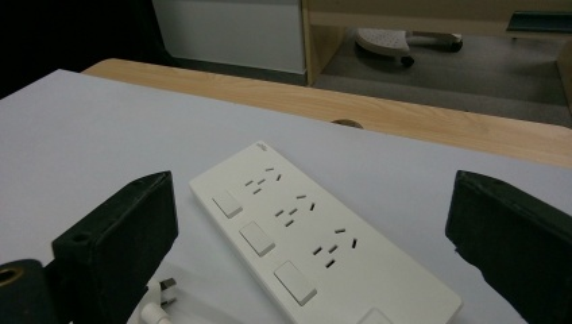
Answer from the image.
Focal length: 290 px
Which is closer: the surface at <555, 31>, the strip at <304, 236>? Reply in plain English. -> For the surface at <555, 31> versus the strip at <304, 236>, closer to the camera is the strip at <304, 236>.
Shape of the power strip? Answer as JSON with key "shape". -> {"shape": "rectangular"}
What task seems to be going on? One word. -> Plugging
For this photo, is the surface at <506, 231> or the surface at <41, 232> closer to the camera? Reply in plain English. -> Looking at the surface at <506, 231> and the surface at <41, 232>, the camera sits closer to the surface at <506, 231>.
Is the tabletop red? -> No, it's pale grey-white.
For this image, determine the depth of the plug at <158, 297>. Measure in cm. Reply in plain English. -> The distance between the lens and the plug at <158, 297> is 19.0 centimetres.
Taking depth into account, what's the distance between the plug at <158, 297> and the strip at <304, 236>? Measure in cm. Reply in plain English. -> distance from the plug at <158, 297> to the strip at <304, 236> is roughly 10.5 centimetres
